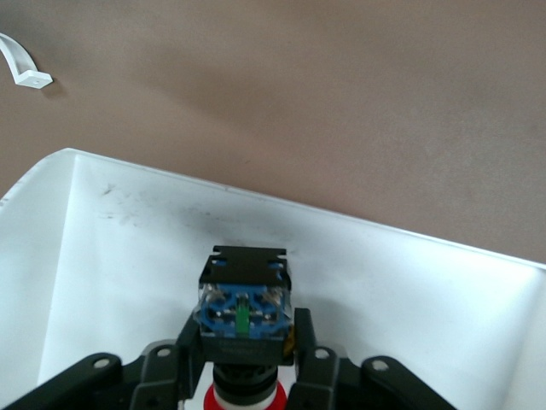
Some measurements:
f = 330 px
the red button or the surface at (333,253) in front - The red button.
